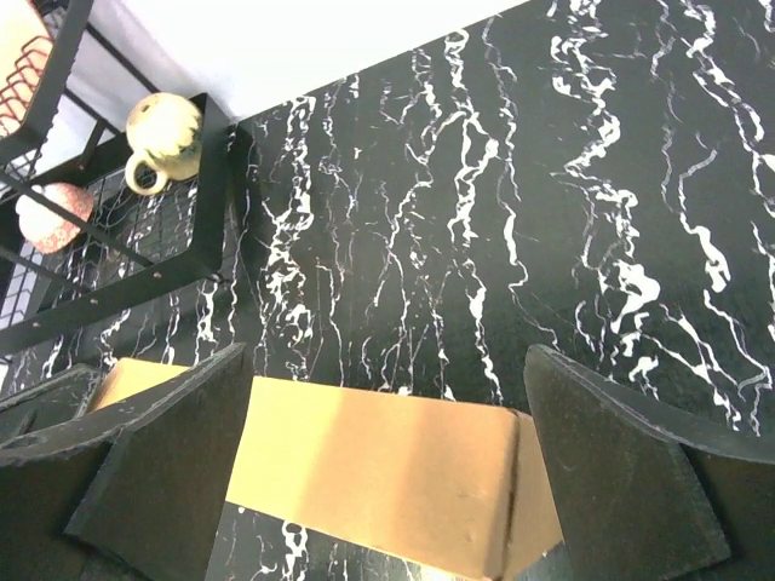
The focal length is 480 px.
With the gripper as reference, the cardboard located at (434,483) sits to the right.
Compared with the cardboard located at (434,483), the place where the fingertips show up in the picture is higher.
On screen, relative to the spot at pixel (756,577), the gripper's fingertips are higher.
